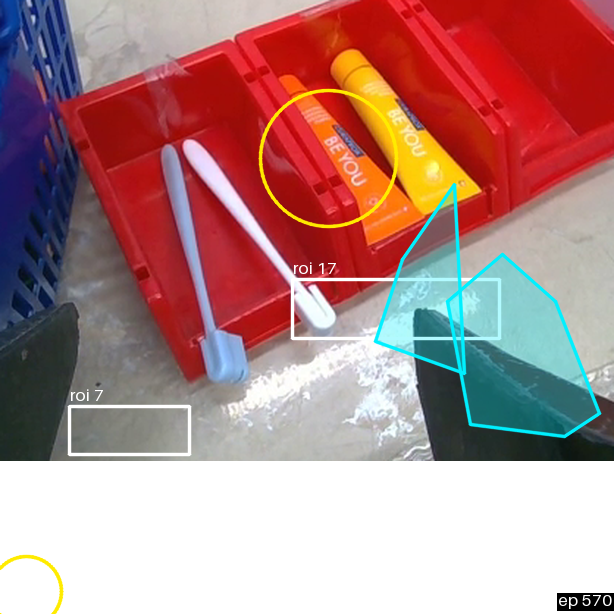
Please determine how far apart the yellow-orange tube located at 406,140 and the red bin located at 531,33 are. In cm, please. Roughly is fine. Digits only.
15

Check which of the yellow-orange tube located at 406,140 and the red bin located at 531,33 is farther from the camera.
red bin

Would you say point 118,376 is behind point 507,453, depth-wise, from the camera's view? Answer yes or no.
yes

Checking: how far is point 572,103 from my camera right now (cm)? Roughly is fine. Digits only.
45

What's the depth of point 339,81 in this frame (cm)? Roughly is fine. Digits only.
44

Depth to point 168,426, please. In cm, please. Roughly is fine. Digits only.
35

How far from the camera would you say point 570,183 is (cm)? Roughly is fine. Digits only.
45

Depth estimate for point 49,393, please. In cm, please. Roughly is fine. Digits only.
12

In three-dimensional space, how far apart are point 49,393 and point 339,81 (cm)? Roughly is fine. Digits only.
36

